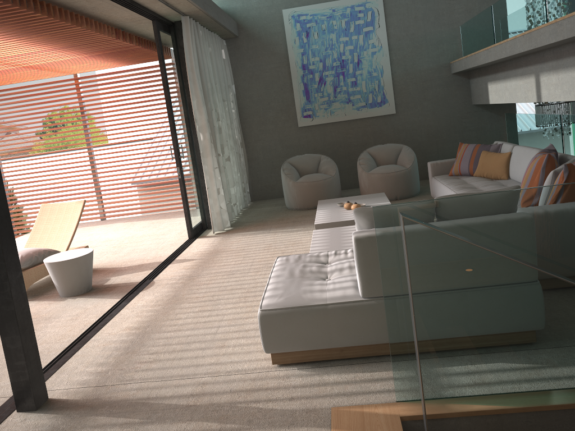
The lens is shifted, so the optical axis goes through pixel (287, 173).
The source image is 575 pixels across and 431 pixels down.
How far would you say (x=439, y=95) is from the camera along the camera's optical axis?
8.58 metres

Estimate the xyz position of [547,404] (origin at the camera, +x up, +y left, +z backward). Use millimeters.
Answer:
(-1045, -1179, -2249)

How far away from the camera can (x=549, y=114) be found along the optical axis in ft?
22.1

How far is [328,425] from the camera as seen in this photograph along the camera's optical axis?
7.61 ft

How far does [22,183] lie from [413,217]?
934 centimetres

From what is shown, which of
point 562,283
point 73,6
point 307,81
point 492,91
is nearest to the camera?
point 562,283

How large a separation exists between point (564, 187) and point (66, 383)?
3.04 meters

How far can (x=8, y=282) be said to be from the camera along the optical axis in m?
2.74

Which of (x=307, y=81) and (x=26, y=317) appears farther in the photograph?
(x=307, y=81)

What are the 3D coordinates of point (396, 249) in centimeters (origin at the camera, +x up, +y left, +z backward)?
(-35, -51, -233)

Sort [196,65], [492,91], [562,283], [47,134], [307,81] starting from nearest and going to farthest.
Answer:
[562,283]
[196,65]
[492,91]
[307,81]
[47,134]

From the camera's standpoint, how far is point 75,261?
4.87 metres

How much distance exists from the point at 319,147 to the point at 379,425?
6.82m

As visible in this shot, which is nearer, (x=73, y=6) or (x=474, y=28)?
(x=73, y=6)

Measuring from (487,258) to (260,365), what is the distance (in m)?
1.49

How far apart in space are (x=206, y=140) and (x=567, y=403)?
207 inches

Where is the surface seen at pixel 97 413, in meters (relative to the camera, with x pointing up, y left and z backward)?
(-1.31, 1.04, -2.71)

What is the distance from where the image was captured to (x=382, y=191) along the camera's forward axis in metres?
7.33

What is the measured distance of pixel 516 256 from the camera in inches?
89.8

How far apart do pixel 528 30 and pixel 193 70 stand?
4015mm

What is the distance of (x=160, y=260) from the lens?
5.86 meters

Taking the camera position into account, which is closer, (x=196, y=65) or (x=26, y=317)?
(x=26, y=317)

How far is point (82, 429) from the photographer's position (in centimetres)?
258
